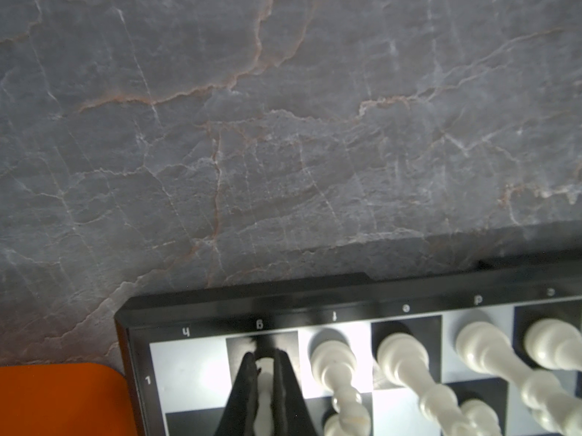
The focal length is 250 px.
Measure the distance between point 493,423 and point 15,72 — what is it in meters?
0.25

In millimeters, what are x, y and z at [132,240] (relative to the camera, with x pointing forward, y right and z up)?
(109, -74, -10)

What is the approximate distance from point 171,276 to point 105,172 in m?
0.05

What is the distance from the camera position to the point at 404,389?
116 mm

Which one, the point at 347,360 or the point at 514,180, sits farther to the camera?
the point at 514,180

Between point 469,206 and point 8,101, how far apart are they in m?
0.21

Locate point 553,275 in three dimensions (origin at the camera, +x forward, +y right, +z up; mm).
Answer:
(118, 112, -23)

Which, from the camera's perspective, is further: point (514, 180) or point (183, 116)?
point (514, 180)

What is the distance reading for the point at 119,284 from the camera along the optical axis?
0.11 metres

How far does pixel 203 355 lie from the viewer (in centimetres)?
10.3

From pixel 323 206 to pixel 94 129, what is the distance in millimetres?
107

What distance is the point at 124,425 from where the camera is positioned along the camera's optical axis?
107 mm

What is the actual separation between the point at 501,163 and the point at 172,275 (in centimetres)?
16.1

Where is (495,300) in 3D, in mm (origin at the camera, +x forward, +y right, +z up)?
(115, 87, -33)

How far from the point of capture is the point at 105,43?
0.317 feet

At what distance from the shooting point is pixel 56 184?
0.332 feet

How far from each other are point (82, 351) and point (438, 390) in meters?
0.15

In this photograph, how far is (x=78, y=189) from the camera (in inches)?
4.04

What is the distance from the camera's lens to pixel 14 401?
9.0cm

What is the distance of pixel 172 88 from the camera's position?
0.10 metres

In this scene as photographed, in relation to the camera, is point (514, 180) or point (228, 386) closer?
point (228, 386)
